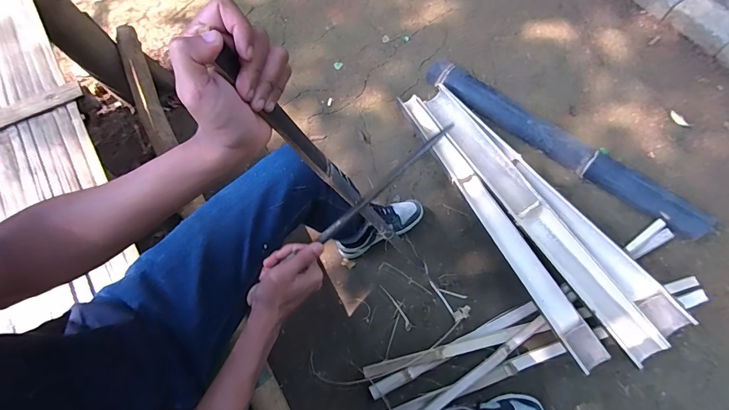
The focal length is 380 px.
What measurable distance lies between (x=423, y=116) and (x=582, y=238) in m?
0.594

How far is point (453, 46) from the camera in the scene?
1420mm

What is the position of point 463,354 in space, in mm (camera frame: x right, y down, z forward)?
(242, 367, 937)

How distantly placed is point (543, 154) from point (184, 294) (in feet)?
3.563

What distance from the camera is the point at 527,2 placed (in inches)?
58.23

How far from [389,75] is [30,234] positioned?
1212mm

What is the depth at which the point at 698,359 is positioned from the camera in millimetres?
950

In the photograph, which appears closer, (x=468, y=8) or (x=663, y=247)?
(x=663, y=247)

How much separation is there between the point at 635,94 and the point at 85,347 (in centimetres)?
158.1

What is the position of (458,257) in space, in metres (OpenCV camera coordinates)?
(0.267, 0.148, 1.082)

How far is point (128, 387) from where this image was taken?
0.393 meters

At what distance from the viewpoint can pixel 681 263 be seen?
1053 mm

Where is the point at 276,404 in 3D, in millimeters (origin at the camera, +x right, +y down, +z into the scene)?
(-178, 403, 771)

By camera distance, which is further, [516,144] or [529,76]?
[529,76]

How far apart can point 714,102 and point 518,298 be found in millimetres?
1000

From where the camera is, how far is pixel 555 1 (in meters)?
1.469

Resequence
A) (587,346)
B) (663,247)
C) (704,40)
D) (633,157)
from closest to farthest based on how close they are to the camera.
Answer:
1. (587,346)
2. (663,247)
3. (633,157)
4. (704,40)

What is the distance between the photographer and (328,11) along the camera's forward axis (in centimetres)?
149.5

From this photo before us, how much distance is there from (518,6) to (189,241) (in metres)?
1.503

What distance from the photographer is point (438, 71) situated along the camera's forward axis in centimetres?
130.6

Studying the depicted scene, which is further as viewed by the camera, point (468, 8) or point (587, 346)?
point (468, 8)

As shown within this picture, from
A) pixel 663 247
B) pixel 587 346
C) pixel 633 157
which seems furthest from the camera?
pixel 633 157

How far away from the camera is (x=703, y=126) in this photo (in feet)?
4.025
